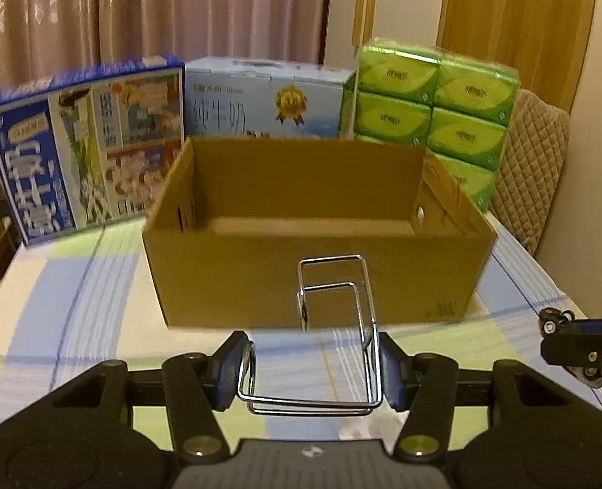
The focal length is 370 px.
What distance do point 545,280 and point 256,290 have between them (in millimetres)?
425

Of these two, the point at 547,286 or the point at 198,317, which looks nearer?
the point at 198,317

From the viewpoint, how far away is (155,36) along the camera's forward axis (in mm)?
1152

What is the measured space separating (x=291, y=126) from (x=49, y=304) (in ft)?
1.320

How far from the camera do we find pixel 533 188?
807mm

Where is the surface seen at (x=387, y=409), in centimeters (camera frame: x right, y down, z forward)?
(7.5, 14.4, 29.6)

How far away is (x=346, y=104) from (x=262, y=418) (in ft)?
1.381

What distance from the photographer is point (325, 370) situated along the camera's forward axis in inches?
13.64

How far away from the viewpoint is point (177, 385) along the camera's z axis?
8.3 centimetres

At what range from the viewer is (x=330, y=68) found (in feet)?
1.759

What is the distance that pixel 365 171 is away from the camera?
1.636 feet

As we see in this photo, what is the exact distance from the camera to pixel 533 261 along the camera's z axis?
499mm

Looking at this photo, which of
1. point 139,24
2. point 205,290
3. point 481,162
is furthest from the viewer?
point 139,24

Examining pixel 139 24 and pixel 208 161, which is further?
pixel 139 24

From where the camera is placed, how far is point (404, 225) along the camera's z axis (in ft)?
1.802

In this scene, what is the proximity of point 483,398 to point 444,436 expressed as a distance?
35 millimetres

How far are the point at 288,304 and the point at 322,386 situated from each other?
0.282 feet

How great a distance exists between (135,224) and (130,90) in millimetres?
198

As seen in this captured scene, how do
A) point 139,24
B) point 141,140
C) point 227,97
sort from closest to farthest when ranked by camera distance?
point 141,140 < point 227,97 < point 139,24

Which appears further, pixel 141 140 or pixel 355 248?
pixel 141 140

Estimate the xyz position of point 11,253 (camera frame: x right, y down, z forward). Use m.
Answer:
(-1.047, 0.028, 1.038)

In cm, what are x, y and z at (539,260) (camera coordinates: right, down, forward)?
(73.9, 4.7, 98.0)

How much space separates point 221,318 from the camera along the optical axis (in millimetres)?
362
